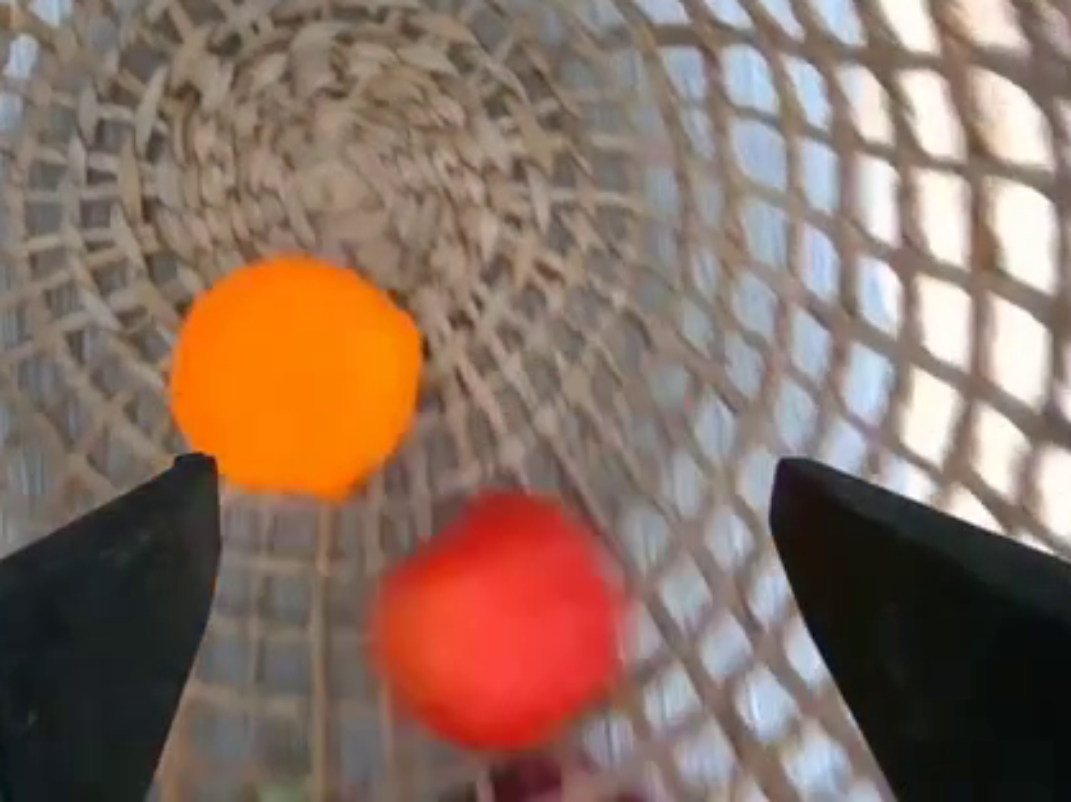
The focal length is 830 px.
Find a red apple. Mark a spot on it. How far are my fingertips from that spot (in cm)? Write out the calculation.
Where the fingertips would meet: at (513, 487), depth ≈ 10.9 cm
Red apple: at (498, 623), depth ≈ 20.6 cm
Forward = object depth − fingertip depth = 20.6 − 10.9 = 9.7 cm
Right of the fingertips ≈ 0.6 cm
Down from the fingertips ≈ 5.1 cm
Distance = √(forward² + right² + down²) = √(9.7² + 0.6² + 5.1²) = 11.0 cm
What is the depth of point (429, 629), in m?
0.209
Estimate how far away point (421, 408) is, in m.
0.293
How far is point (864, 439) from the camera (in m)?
0.249
